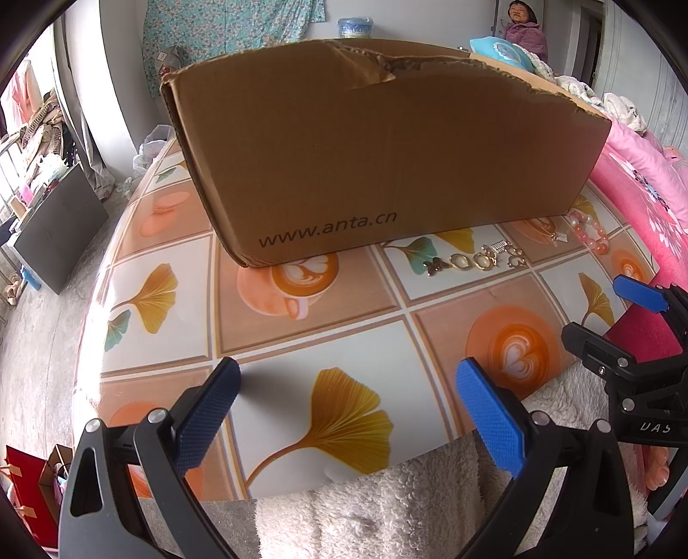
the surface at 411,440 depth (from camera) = 10cm
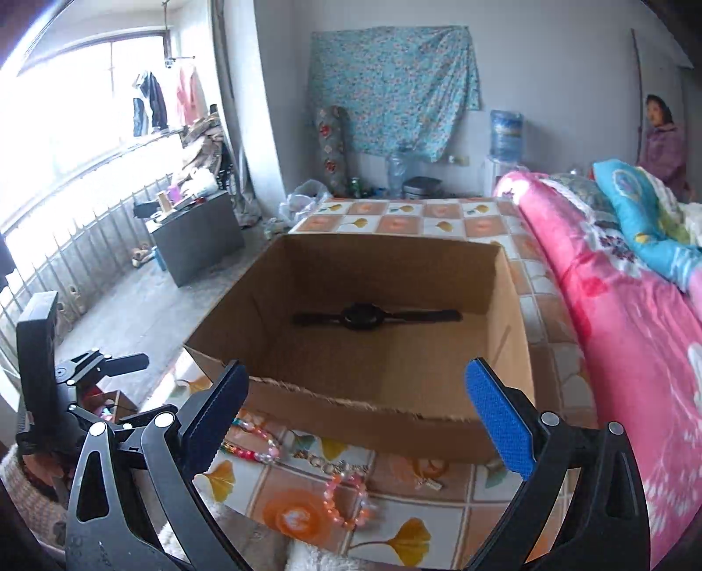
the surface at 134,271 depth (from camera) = 188cm
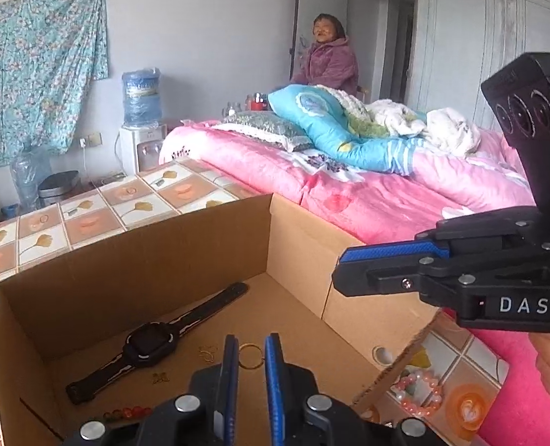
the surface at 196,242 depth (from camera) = 30cm
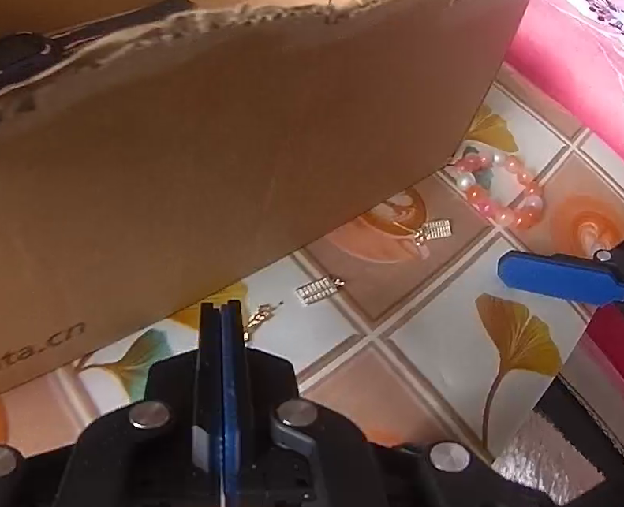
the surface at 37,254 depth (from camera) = 9cm
